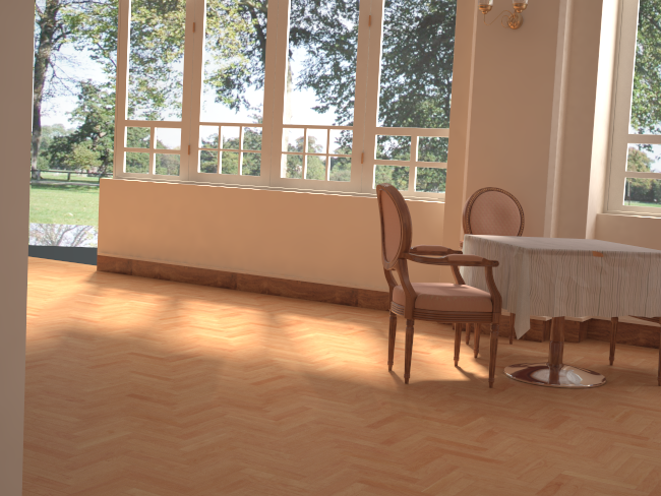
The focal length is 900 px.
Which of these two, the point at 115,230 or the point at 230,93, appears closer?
the point at 230,93

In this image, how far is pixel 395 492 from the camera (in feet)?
9.05

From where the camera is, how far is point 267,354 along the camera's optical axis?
4.75 meters

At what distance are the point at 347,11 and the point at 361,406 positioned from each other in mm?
3783

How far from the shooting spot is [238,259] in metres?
7.13

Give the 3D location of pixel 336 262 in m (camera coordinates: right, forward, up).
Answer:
(0.04, 6.64, -0.11)

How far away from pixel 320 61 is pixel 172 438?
4.19 metres

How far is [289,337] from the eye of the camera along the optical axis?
17.2 feet

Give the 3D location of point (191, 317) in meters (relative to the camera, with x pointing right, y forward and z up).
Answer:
(-0.87, 5.77, -0.44)

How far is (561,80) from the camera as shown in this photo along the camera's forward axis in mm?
5340

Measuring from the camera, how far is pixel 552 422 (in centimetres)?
363

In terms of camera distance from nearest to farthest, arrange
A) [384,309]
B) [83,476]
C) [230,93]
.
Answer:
[83,476] → [384,309] → [230,93]

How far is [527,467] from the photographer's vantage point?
305 cm

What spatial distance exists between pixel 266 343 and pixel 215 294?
1900 mm

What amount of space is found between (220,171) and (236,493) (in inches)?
194

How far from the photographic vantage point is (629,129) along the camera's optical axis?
5593 mm

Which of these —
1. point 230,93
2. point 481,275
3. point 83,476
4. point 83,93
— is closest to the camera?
point 83,476

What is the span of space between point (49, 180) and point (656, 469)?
11.8 metres

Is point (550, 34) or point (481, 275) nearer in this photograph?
point (481, 275)

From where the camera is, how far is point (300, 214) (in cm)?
679

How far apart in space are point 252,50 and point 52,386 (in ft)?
13.0

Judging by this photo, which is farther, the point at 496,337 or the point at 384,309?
the point at 384,309

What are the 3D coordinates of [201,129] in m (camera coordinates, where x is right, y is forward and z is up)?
(-1.05, 7.48, 0.97)
